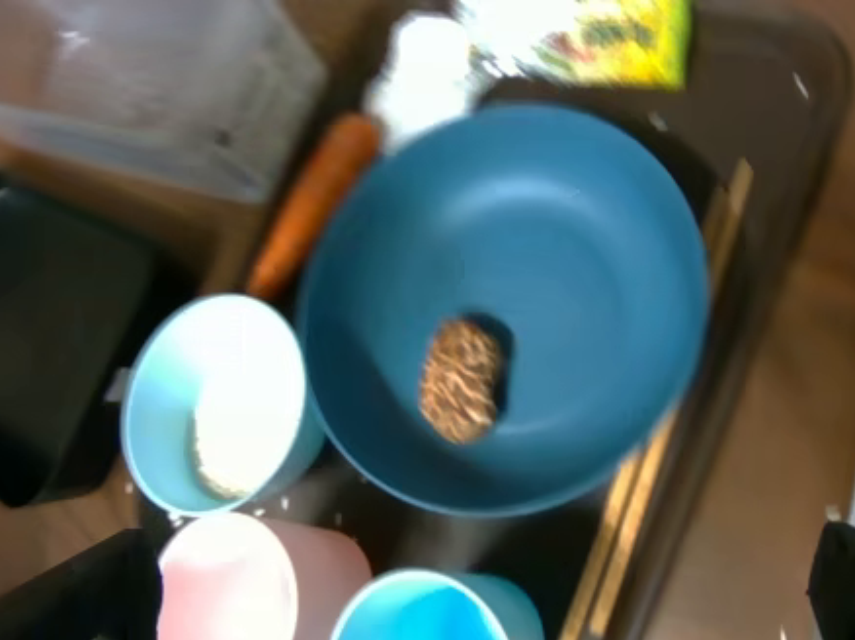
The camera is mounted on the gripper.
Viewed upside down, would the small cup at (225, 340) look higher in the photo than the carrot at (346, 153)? yes
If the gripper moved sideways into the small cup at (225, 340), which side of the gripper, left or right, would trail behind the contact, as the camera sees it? right
